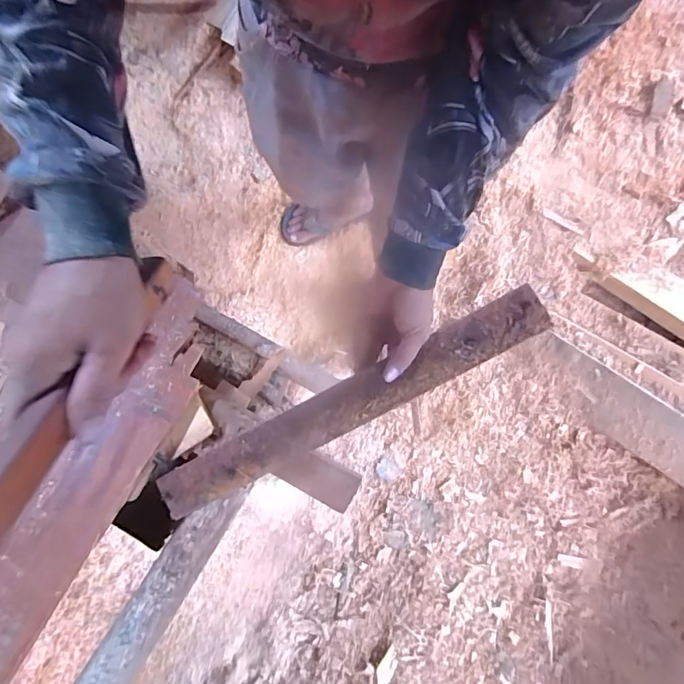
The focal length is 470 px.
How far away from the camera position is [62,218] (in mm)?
288

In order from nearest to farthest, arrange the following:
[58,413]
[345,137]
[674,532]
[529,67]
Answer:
[58,413], [529,67], [345,137], [674,532]

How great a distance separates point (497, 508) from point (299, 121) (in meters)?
0.909

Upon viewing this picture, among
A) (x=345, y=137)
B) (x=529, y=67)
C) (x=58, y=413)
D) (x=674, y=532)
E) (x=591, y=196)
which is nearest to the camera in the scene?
(x=58, y=413)

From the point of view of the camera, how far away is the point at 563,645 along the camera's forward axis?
38.73 inches

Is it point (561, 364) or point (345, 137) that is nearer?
point (345, 137)

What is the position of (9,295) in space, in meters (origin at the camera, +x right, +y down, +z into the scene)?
(-0.457, -0.064, 0.643)

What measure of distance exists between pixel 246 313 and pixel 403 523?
62.4cm

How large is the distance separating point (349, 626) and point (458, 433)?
500mm

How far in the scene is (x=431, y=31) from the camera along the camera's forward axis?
1.215 feet

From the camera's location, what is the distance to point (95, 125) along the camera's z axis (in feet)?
0.985

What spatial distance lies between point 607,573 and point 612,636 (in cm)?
11.8

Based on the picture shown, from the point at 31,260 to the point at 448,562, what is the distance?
99.8 centimetres

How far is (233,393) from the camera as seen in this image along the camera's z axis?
0.657 metres

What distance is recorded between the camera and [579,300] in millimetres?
1144

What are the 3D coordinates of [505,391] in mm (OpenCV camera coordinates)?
(386, 118, 1105)

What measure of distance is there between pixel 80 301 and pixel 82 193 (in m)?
0.068

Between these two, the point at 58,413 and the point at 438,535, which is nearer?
the point at 58,413

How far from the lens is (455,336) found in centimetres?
51.1

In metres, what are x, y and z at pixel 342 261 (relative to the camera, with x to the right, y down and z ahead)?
(0.001, -0.212, 1.229)

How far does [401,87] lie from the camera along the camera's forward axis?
487mm

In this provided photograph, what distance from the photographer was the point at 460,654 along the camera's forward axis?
3.312 feet

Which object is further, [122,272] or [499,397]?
[499,397]
